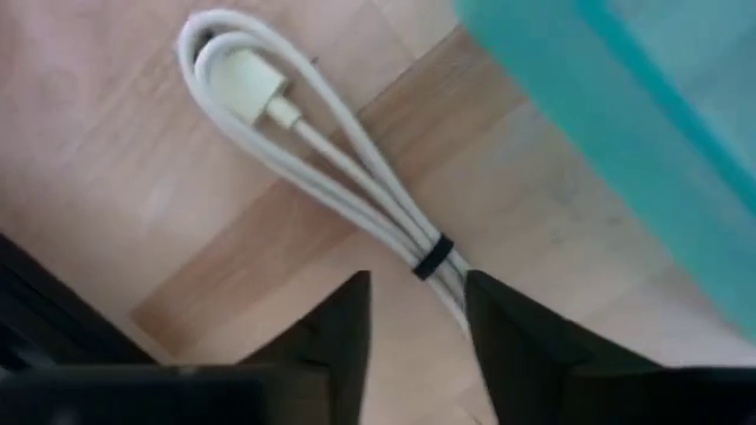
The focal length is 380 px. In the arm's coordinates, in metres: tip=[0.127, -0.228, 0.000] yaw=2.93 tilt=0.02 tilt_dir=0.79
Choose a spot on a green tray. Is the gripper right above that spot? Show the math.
Green tray: pixel (637, 143)
Where the gripper would land: (413, 261)
Gap right in the picture ~ 0.066 m
Gap up in the picture ~ 0.037 m
Picture right, in the arm's axes = (cos(yaw), sin(yaw)) = (cos(2.93), sin(2.93)) = (-0.978, 0.210)
Picture up, in the arm's axes = (-sin(yaw), cos(yaw)) = (-0.210, -0.978)
Move = gap right * picture right + gap up * picture up = 0.066 * (-0.978, 0.210) + 0.037 * (-0.210, -0.978) = (-0.072, -0.022) m
New position = tip + move = (0.127, -0.228) + (-0.072, -0.022) = (0.055, -0.250) m
Distance to move = sqrt((-0.072)**2 + (-0.022)**2) = 0.075 m
Lined up (within 0.02 m)? 0.075 >= 0.02, so no
